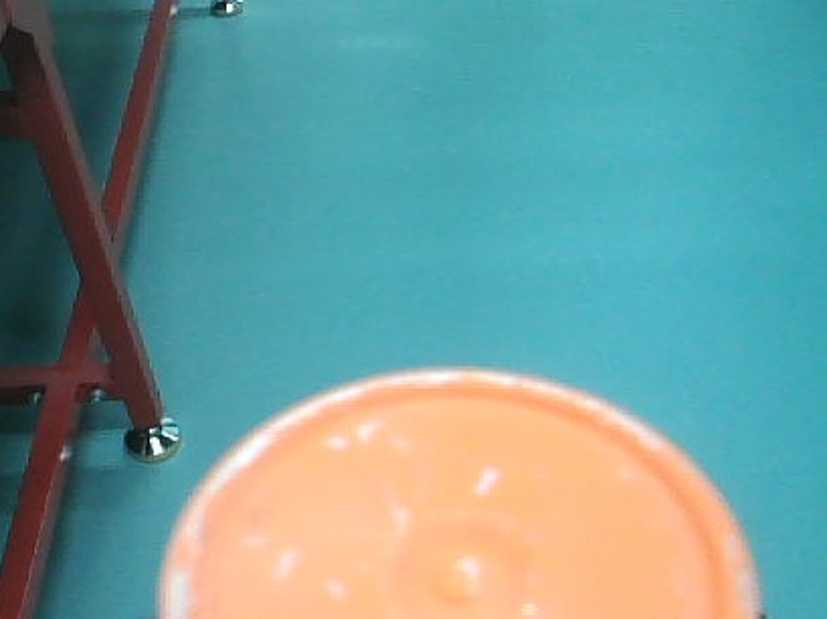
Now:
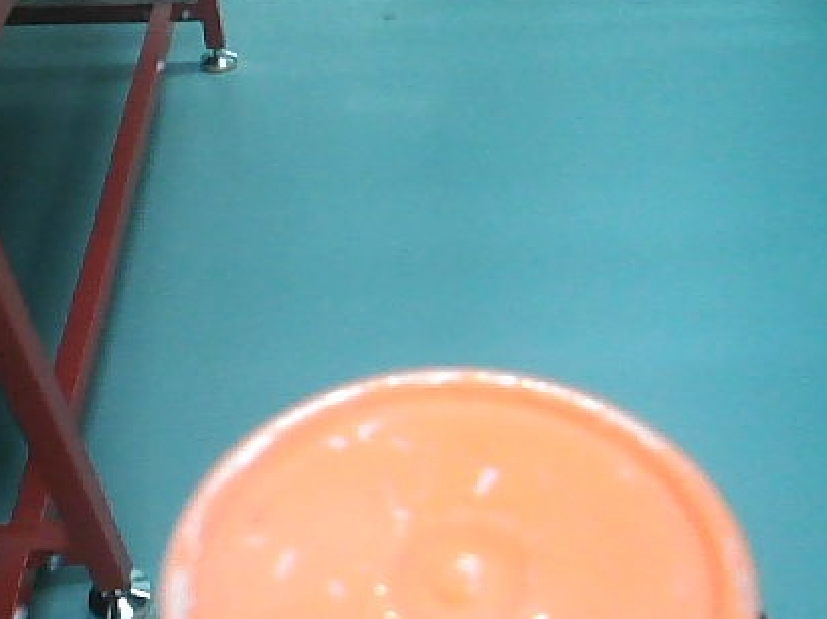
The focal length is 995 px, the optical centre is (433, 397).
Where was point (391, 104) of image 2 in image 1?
[389, 42]
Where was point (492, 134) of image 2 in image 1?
[481, 67]
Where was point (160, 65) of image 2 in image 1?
[174, 10]
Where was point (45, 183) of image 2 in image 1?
[73, 109]
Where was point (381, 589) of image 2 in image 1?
moved
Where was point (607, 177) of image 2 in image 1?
[586, 102]
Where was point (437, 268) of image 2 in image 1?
[430, 178]
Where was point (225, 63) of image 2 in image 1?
[232, 8]
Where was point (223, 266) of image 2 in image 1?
[236, 176]
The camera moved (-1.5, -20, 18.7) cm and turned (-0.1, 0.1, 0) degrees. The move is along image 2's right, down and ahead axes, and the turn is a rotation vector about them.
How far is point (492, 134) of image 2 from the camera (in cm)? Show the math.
Same point in image 1: (481, 67)
Lens distortion: small
Without the rotation = (481, 67) rotated by (0.1, -0.1, 0) degrees = (479, 65)
Parallax in y = 65 - 134 = -69 px
Pixels from centre = 65 - 397 = -332 px
Depth = (focal length * move down - pixels from centre * move ahead) / parallax = (995 * (-20) - (-332) * 18.7) / (-69) = (-19900 - (-6208.4)) / (-69) = -13691.6 / (-69) = 198.4 cm
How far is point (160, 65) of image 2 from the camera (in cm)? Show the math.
Same point in image 1: (174, 10)
Lens distortion: small
Without the rotation = (174, 10) rotated by (0.1, -0.1, 0) degrees = (172, 8)
Parallax in y = 8 - 65 = -57 px
Pixels from centre = 8 - 397 = -389 px
Depth = (focal length * move down - pixels from centre * move ahead) / parallax = (995 * (-20) - (-389) * 18.7) / (-57) = (-19900 - (-7274.3)) / (-57) = -12625.7 / (-57) = 221.5 cm
